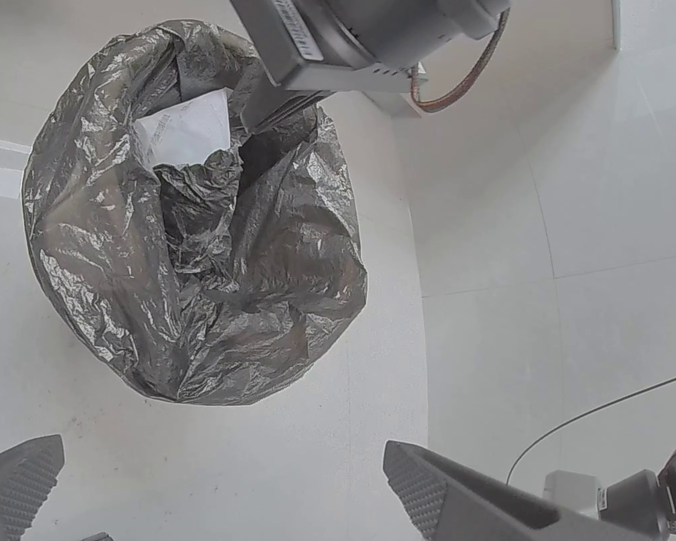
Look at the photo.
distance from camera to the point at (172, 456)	36.8 centimeters
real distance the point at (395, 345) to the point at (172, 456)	65.7 centimeters
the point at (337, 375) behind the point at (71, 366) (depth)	40.1 centimeters
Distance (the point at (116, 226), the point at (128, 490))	36.8 centimeters
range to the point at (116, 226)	12.3 centimeters
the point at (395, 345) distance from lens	92.4 centimeters
